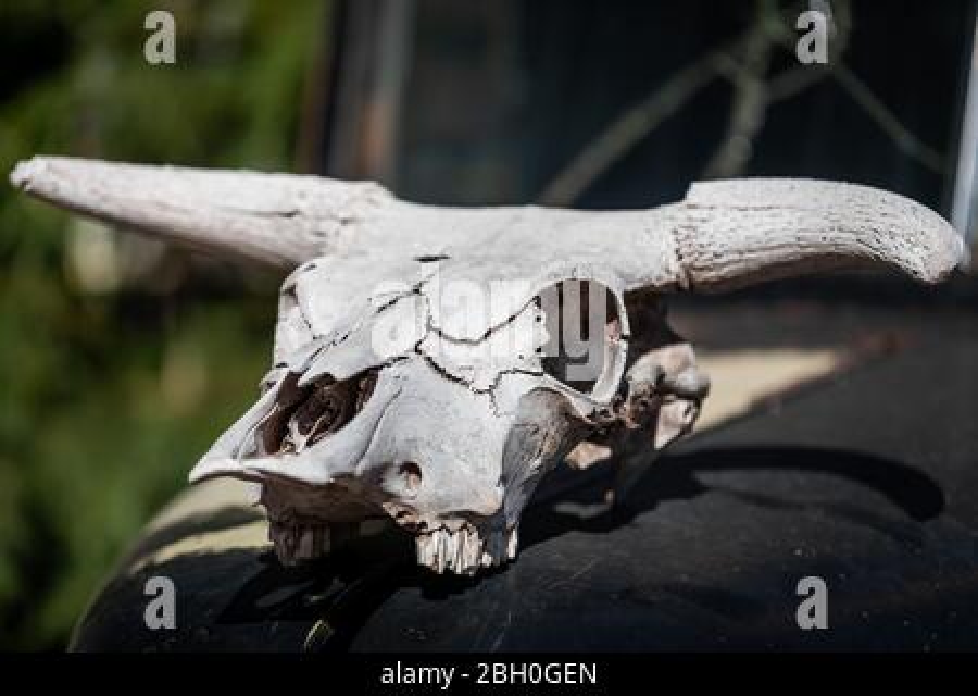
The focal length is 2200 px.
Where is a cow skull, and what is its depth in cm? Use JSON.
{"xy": [474, 327], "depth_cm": 124.5}
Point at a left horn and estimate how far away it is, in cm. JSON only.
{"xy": [211, 205], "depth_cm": 145.4}
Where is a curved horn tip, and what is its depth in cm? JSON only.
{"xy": [809, 231], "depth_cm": 130.9}
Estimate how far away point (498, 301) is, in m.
1.261
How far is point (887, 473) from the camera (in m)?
1.554
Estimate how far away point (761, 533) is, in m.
1.420
